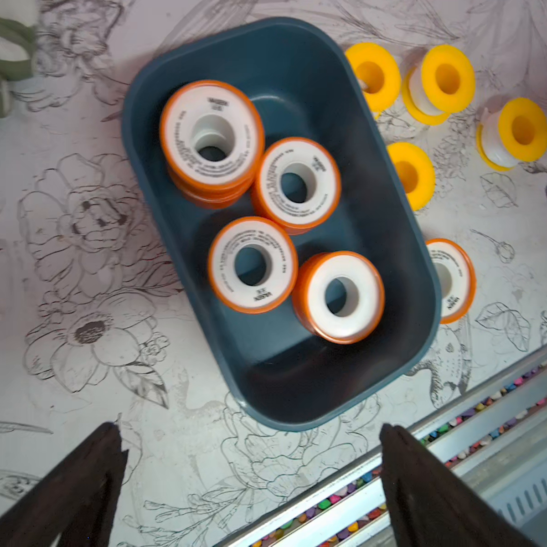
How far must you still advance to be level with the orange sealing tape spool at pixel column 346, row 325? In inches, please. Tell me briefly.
5.5 inches more.
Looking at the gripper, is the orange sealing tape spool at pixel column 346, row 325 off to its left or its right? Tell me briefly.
That's right.
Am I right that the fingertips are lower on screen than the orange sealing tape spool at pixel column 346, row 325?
Yes.
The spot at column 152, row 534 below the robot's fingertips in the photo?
Yes.
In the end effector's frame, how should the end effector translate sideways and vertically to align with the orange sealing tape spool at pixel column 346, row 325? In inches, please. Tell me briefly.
Go 2.9 inches right and 2.4 inches down.
